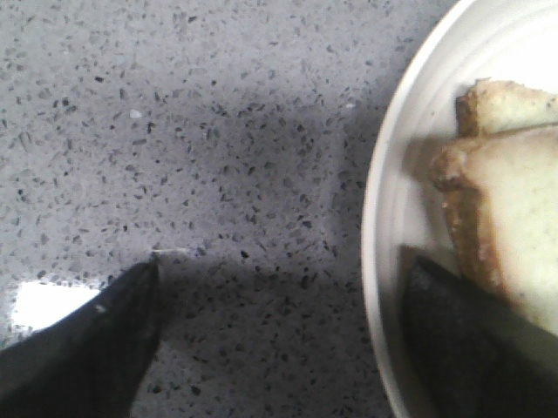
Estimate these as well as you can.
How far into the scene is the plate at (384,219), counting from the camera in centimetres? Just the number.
12.0
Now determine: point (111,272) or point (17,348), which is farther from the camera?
point (111,272)
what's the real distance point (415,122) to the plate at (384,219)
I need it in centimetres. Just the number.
3.2
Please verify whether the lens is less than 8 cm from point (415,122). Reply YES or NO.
NO
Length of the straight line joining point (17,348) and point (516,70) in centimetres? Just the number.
15.3
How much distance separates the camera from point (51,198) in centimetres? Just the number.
12.5
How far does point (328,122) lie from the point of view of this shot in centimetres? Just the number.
13.7
